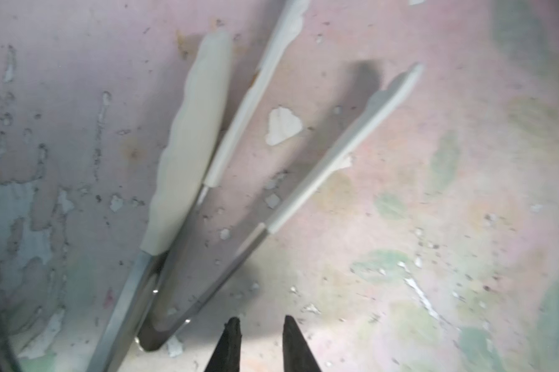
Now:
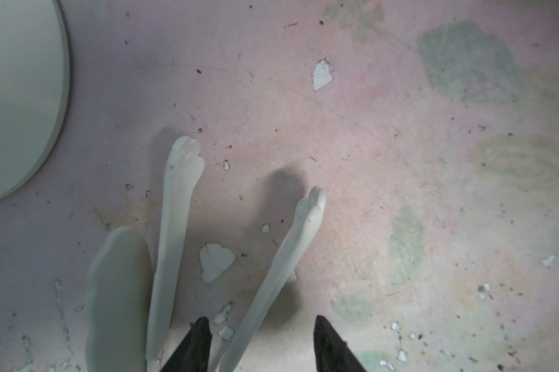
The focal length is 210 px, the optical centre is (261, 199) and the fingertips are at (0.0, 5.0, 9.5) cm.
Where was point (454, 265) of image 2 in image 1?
[474, 191]
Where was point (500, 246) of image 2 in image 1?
[508, 186]
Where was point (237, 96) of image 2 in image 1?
out of view
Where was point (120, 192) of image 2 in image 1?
[209, 25]
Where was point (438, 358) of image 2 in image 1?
[444, 270]
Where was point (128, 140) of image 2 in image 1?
out of view
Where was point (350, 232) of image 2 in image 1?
[405, 137]
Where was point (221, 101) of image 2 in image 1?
out of view
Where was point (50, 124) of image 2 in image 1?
out of view
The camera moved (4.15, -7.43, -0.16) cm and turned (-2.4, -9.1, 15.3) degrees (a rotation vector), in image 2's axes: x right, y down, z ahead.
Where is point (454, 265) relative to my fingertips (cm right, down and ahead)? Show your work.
In image 1: (474, 191)
Lens distortion: small
With the camera's turn undone = (474, 191) rotated by (2.4, 9.1, -15.3) degrees = (544, 106)
Shift in y = 106 - 265 = -159 px
Pixels from centre = 106 - 199 = -93 px
Depth = (focal length * move down - pixels from centre * move ahead) / shift = (210 * (-7.43) - (-93) * (-0.16)) / (-159) = (-1560.3 - 14.88) / (-159) = -1575.18 / (-159) = 9.9 cm
Right of the camera ~ 9.2 cm
Down from the camera ~ 2.9 cm
Offset = (right, down, depth) - fingertips = (9.2, 2.9, 9.9) - (0.0, 5.0, 9.5) = (9.2, -2.1, 0.4) cm
Would closing now pinch that exact spot? no
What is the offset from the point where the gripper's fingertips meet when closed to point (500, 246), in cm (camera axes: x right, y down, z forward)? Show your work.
In image 1: (508, 186)
Lens distortion: small
With the camera's turn undone = (508, 186) rotated by (2.4, 9.1, -15.3) degrees = (592, 86)
Shift in y = 86 - 246 = -160 px
Pixels from centre = 86 - 199 = -113 px
Depth = (focal length * move down - pixels from centre * move ahead) / shift = (210 * (-7.43) - (-113) * (-0.16)) / (-160) = (-1560.3 - 18.08) / (-160) = -1578.38 / (-160) = 9.9 cm
Right of the camera ~ 11.3 cm
Down from the camera ~ 2.0 cm
Offset = (right, down, depth) - fingertips = (11.3, 2.0, 9.9) - (0.0, 5.0, 9.5) = (11.3, -3.0, 0.4) cm
Would closing now pinch that exact spot? no
